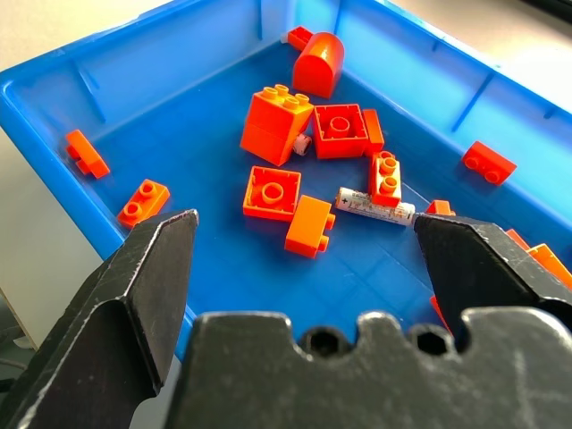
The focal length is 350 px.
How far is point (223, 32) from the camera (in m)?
0.252
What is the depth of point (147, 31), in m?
0.211
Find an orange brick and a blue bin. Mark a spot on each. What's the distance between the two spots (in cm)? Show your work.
Orange brick: pixel (307, 239), depth ≈ 19.2 cm
Blue bin: pixel (157, 88), depth ≈ 24.1 cm
Offset in the image plane ≈ 14.0 cm
Depth offset = 24.1 − 19.2 = 4.9 cm
Total distance = √(offset in the image plane² + depth offset²) = √(14.0² + 4.9²) = 14.8 cm
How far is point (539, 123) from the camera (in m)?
0.207
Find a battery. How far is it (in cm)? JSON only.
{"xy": [352, 201], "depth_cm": 21.2}
